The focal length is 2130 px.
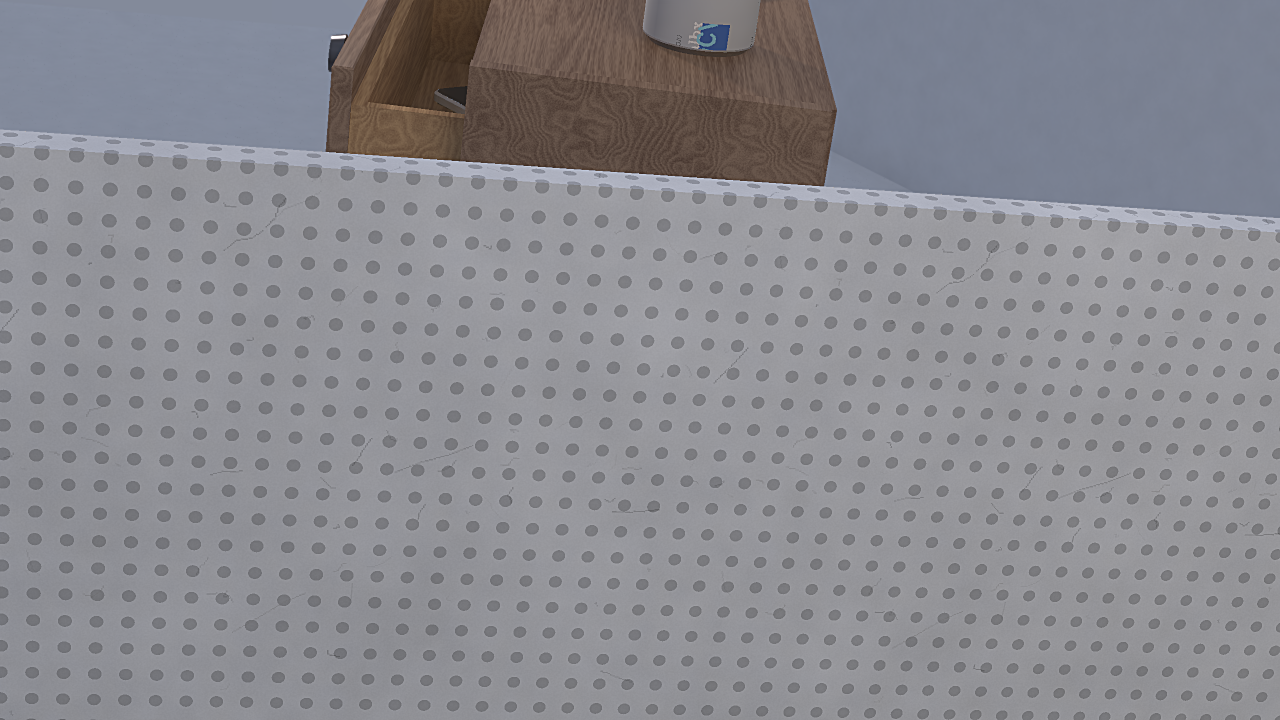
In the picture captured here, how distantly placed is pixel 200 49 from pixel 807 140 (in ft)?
15.27

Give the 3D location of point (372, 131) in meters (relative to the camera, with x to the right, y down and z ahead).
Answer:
(-0.148, -0.127, 1.181)

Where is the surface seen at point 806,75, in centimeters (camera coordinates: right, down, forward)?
(9.5, -16.3, 121.7)

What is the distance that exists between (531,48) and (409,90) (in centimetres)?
28.0

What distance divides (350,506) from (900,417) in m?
0.24

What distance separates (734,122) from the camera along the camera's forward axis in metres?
1.16

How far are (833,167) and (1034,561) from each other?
14.480 ft

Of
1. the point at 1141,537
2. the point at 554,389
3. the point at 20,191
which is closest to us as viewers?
the point at 20,191

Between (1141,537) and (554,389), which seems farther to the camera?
(1141,537)

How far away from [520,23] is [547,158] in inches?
4.61

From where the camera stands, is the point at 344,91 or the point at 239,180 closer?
the point at 239,180

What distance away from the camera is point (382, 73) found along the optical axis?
1249 mm

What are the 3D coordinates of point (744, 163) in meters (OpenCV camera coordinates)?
(0.057, -0.108, 1.165)

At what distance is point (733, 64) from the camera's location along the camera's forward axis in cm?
121.9

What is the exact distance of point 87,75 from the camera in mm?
5260

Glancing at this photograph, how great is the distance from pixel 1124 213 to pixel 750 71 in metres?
0.33

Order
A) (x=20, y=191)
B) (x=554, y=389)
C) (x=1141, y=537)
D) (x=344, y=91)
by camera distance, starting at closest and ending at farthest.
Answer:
(x=20, y=191)
(x=554, y=389)
(x=1141, y=537)
(x=344, y=91)

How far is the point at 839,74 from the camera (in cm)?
541.6

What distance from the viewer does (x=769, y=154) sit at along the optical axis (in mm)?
1163

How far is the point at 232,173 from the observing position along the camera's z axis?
848 millimetres

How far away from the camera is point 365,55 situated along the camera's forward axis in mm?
1219

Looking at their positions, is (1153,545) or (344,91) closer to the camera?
(1153,545)

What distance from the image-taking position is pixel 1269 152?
4.37m
